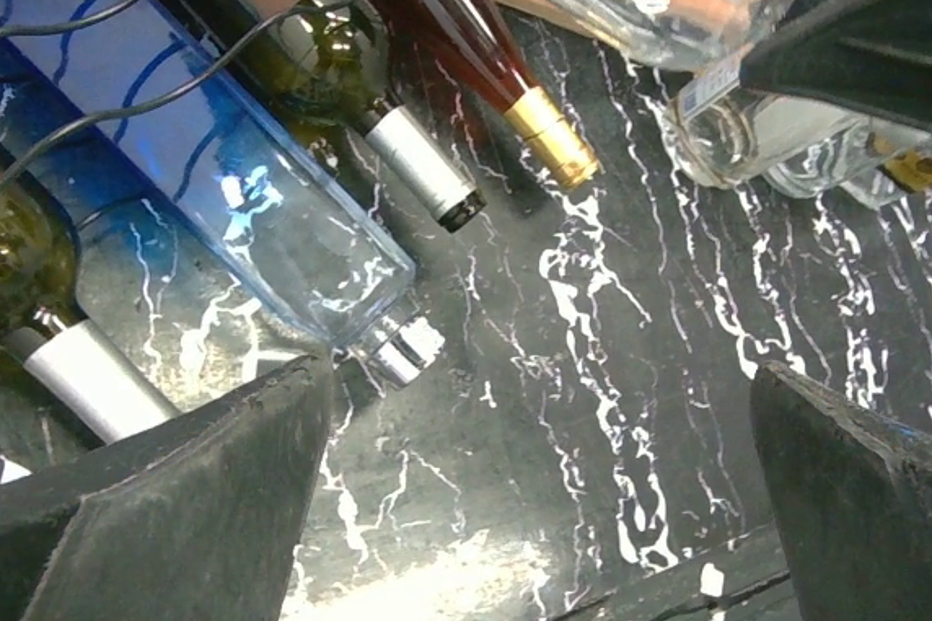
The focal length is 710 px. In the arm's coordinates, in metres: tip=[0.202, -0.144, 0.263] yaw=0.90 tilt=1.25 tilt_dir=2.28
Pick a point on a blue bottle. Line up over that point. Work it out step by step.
Blue bottle: pixel (310, 253)
Where the gripper would land: (301, 466)
Gap right in the picture ~ -0.022 m
Gap up in the picture ~ 0.084 m
Picture right, in the arm's axes = (cos(yaw), sin(yaw)) = (cos(0.90), sin(0.90)) = (0.622, 0.783)
Picture up, in the arm's axes = (-sin(yaw), cos(yaw)) = (-0.783, 0.622)
Move = gap right * picture right + gap up * picture up = -0.022 * (0.622, 0.783) + 0.084 * (-0.783, 0.622) = (-0.079, 0.035) m
New position = tip + move = (0.202, -0.144) + (-0.079, 0.035) = (0.123, -0.109) m
Length of the move = sqrt((-0.079)**2 + 0.035**2) = 0.086 m
Lined up before moving (within 0.02 m)? 0.086 >= 0.02, so no
